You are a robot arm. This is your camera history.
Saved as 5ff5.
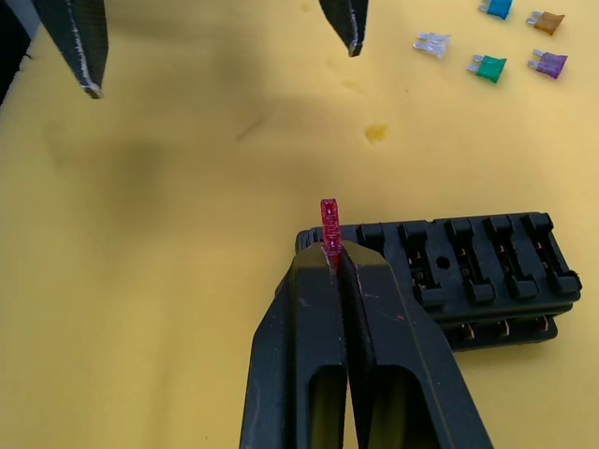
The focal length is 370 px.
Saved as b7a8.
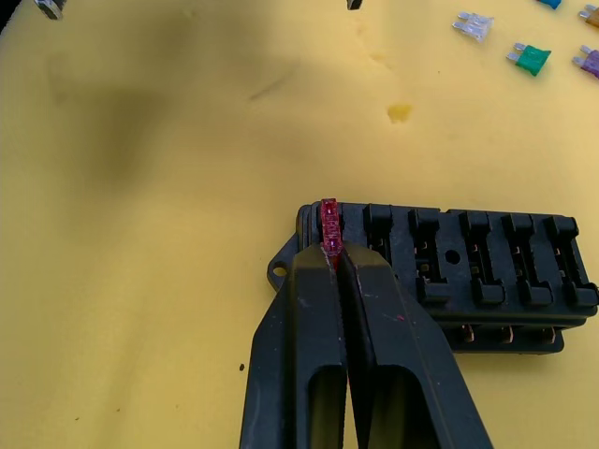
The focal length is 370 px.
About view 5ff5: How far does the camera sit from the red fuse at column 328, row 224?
10.9 cm
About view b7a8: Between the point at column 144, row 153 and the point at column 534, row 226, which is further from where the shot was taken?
the point at column 144, row 153
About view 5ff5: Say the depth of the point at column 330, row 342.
6.2 cm
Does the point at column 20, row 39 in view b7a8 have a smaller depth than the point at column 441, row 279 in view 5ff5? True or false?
false
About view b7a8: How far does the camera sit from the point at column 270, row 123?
15.6 cm
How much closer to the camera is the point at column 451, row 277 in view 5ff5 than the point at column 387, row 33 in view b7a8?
5.8 cm
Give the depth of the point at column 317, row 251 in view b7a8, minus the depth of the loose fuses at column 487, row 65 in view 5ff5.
-10.7 cm
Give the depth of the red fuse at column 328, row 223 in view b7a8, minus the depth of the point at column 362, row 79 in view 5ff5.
-8.6 cm
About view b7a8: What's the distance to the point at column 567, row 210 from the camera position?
15.3 cm
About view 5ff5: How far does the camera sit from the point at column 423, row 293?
11.9 cm
